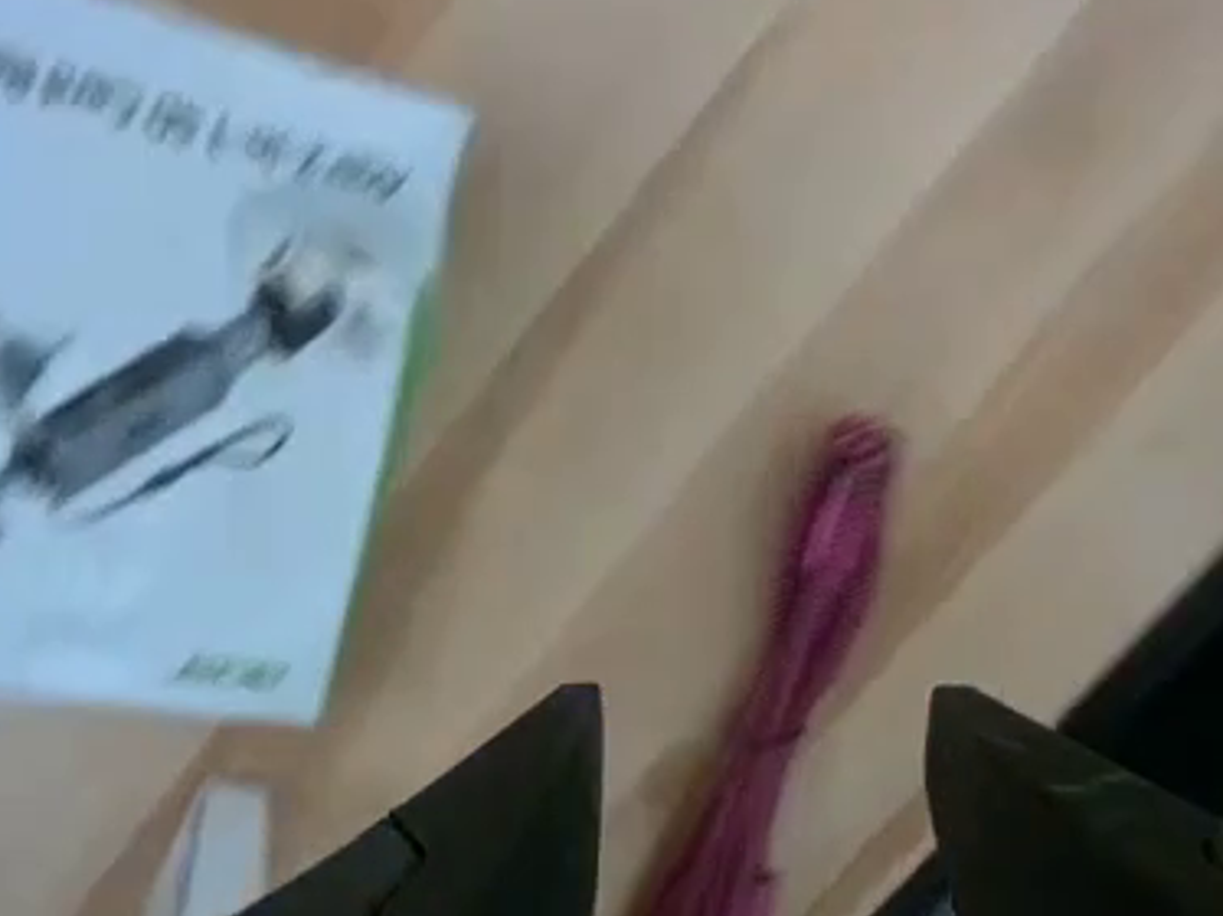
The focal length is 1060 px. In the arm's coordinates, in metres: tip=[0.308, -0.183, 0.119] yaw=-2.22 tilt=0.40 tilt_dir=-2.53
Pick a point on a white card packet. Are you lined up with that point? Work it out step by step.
White card packet: pixel (109, 368)
Spot straight below the gripper: (504, 401)
Offset right in the picture ≈ -0.065 m
Offset up in the picture ≈ 0.019 m
Picture right, in the arm's axes = (cos(yaw), sin(yaw)) = (cos(-2.22), sin(-2.22)) = (-0.605, -0.797)
Picture up, in the arm's axes = (-sin(yaw), cos(yaw)) = (0.797, -0.605)
Move = offset right · picture right + offset up · picture up = -0.065 · (-0.605, -0.797) + 0.019 · (0.797, -0.605) = (0.054, 0.040) m
Goal = tip + move = (0.308, -0.183) + (0.054, 0.040) = (0.362, -0.143) m
Length of the move = √(0.054² + 0.040²) = 0.067 m
Lined up (within 0.02 m)? 0.067 ≥ 0.02, so no
